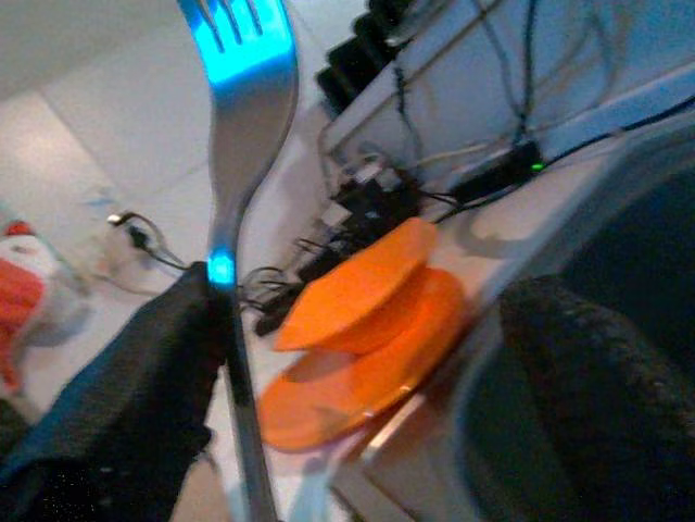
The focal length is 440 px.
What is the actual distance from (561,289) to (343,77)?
817 millimetres

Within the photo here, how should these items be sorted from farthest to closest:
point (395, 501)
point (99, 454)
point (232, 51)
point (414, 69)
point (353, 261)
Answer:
point (414, 69)
point (353, 261)
point (395, 501)
point (232, 51)
point (99, 454)

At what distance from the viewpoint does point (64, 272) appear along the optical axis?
768 mm

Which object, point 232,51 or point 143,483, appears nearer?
point 143,483

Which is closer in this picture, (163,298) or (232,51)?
(163,298)

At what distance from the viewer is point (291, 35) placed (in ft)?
0.335

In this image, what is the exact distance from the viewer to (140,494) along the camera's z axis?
61 mm

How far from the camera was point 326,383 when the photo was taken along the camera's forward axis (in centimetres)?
42.3

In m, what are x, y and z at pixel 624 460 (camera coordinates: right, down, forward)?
(0.039, 0.030, 0.062)

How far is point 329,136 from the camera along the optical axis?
934 mm

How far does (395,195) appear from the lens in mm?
811

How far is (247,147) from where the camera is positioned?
10.5 centimetres

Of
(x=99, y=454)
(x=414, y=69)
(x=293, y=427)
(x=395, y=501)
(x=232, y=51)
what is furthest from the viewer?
(x=414, y=69)

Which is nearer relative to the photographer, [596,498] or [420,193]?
[596,498]

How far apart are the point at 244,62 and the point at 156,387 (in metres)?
0.077

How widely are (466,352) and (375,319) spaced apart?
0.082m

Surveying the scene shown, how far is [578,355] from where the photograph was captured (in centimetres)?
7.2

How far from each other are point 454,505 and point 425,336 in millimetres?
159

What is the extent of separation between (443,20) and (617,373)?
58.2cm

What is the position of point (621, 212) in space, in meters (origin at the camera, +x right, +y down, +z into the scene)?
(0.227, -0.033, 0.364)

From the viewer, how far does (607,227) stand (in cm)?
36.1

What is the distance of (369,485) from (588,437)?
0.230m

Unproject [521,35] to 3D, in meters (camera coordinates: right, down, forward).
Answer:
(0.189, -0.239, 0.480)
